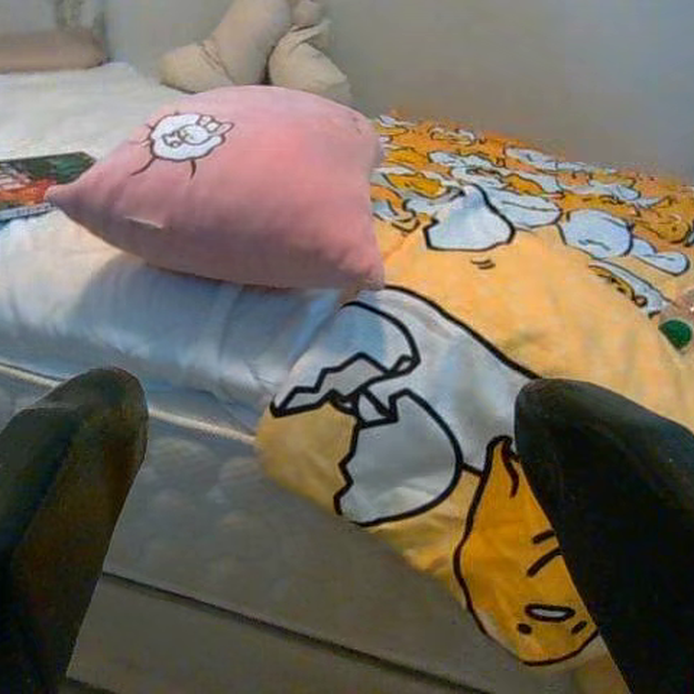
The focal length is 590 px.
Query: With axes x right, y down, z forward, give the vector in m that goes from the camera to the cream stuffed toy.
Result: (-0.026, -0.717, 1.365)
